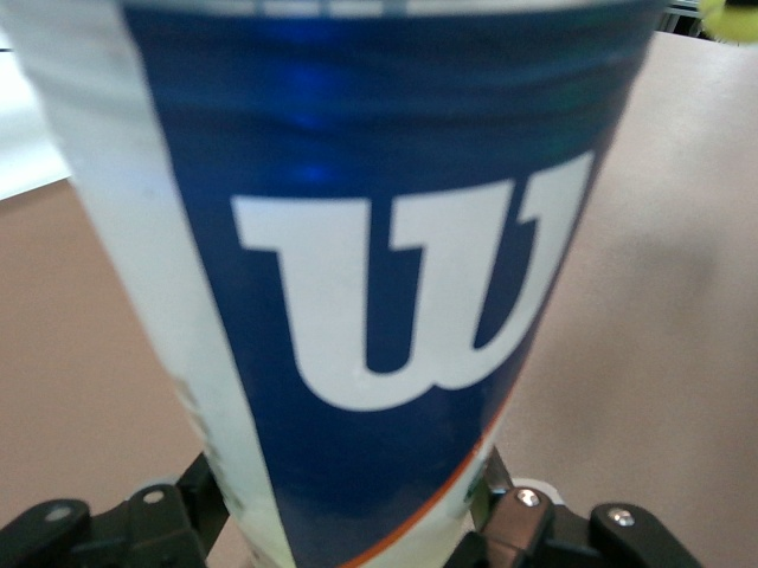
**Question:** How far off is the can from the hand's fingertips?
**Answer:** From the end effector fingertips to the can it is 0.133 m.

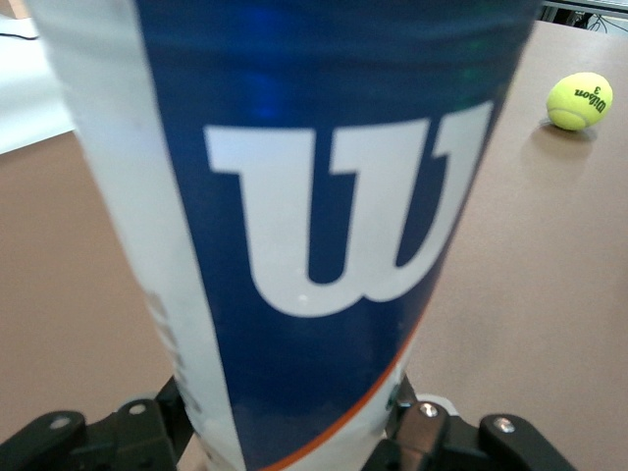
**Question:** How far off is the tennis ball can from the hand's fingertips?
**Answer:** From the end effector fingertips to the tennis ball can it is 0.132 m.

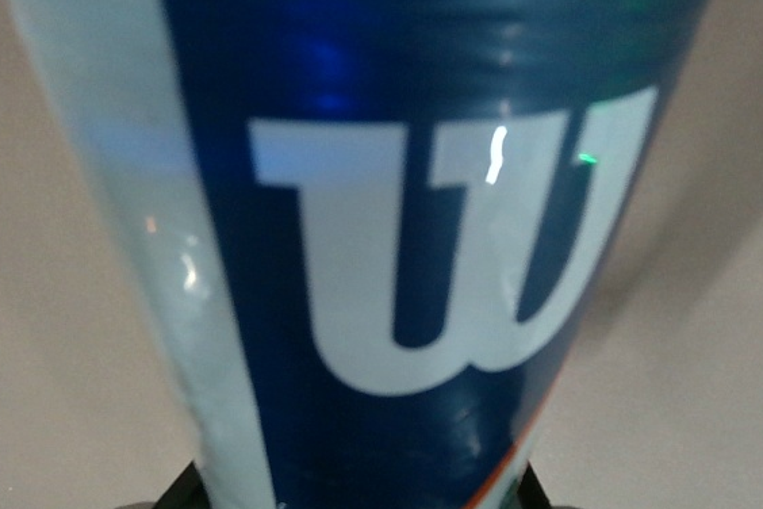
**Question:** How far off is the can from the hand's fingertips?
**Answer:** From the end effector fingertips to the can it is 0.112 m.

